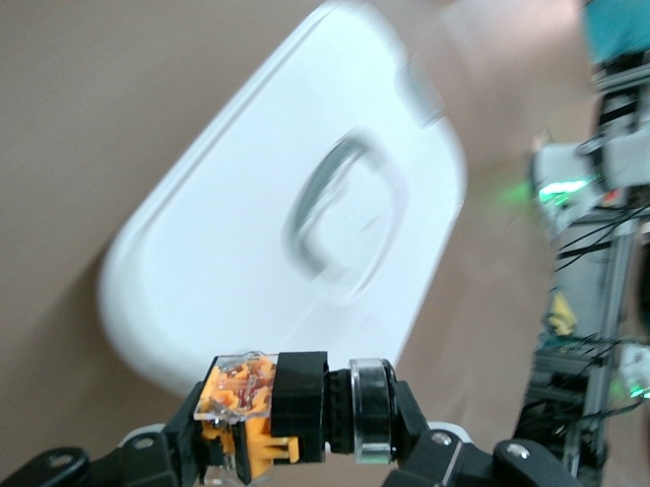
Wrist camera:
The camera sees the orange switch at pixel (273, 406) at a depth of 120 millimeters.
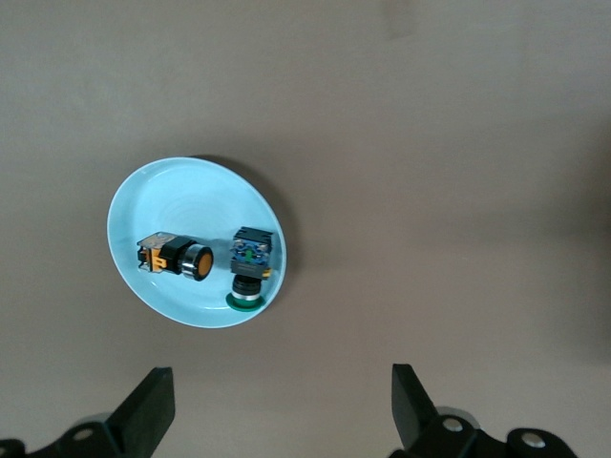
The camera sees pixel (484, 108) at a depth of 302 millimeters.
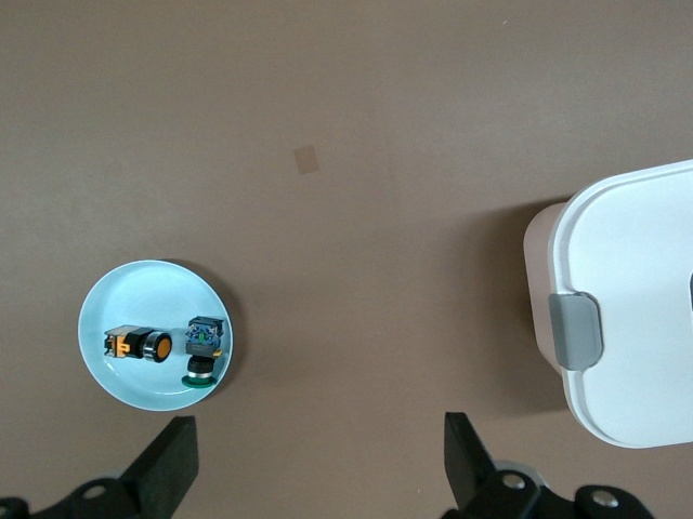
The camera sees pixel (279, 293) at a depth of 501 millimeters.
